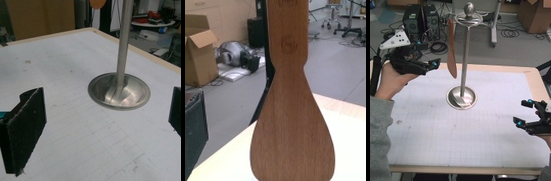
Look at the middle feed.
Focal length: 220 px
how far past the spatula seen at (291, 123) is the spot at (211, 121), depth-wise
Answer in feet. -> 5.2
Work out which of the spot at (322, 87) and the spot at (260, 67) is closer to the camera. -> spot at (322, 87)
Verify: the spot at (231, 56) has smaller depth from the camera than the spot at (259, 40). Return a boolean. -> true
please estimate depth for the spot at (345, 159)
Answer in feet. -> 1.6
